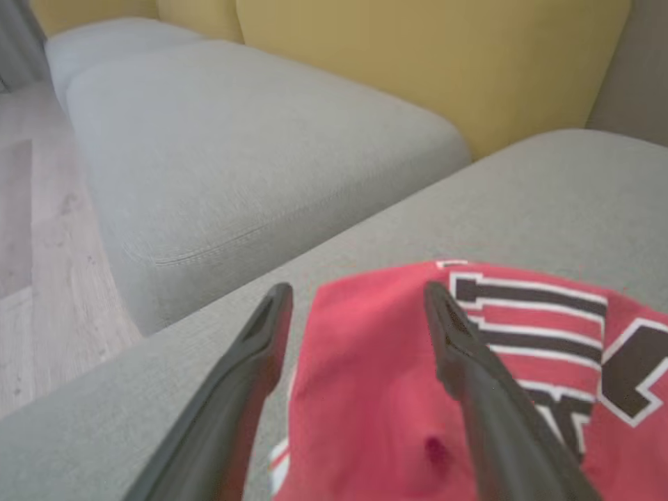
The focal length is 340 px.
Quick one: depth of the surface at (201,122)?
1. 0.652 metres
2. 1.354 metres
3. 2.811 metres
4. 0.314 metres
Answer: 1. 0.652 metres
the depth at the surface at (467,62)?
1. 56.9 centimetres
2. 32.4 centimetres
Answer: 1. 56.9 centimetres
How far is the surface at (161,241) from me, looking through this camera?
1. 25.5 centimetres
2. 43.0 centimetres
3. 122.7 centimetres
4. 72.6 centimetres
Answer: 2. 43.0 centimetres
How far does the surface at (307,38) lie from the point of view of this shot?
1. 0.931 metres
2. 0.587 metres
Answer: 1. 0.931 metres
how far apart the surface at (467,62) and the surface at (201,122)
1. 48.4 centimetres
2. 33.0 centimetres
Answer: 1. 48.4 centimetres
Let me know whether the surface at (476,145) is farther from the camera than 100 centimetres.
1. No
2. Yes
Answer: 1. No
